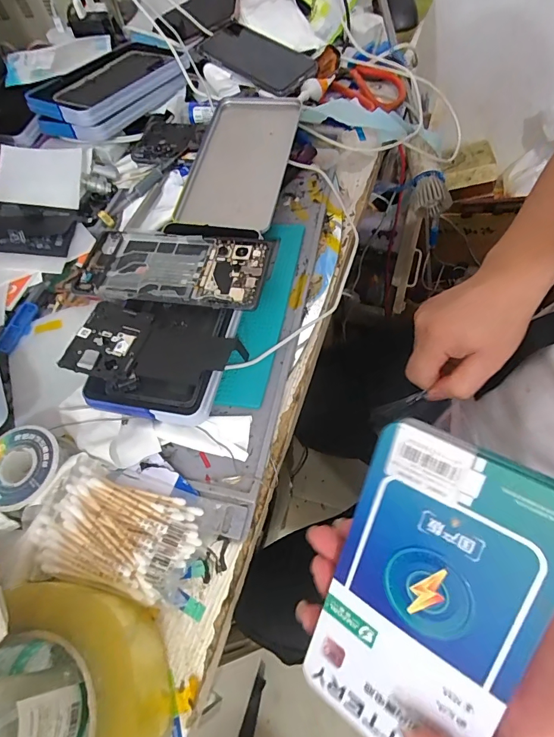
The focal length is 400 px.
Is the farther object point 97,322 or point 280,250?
point 280,250

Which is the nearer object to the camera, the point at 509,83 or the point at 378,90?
the point at 378,90

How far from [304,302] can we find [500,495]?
21.8 cm

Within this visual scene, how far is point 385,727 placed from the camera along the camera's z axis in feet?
0.704

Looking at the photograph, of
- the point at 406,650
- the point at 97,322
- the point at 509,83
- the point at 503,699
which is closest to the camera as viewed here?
the point at 503,699

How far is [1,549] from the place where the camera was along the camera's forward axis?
10.48 inches

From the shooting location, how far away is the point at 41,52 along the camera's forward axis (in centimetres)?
51.7

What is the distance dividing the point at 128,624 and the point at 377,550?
0.474ft

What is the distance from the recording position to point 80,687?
198 millimetres

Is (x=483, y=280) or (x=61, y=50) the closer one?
(x=483, y=280)

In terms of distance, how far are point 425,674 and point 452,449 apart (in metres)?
0.114

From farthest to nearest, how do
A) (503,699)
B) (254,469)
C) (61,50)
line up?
1. (61,50)
2. (254,469)
3. (503,699)

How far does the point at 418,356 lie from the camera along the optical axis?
1.095 ft

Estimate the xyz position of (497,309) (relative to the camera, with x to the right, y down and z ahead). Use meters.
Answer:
(0.176, -0.048, 0.315)

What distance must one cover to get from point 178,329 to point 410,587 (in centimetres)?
23.6

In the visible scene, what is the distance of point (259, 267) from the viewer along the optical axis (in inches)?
13.00

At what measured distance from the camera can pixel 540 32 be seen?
0.784 metres

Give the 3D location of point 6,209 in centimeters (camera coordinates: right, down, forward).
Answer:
(-27.2, -16.1, 40.1)

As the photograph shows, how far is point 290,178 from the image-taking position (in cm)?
43.2

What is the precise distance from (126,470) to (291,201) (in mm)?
307

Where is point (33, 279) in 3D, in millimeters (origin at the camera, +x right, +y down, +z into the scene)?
(-228, -84, 376)

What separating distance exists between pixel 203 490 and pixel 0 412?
14.8cm

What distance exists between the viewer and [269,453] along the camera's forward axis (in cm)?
28.6
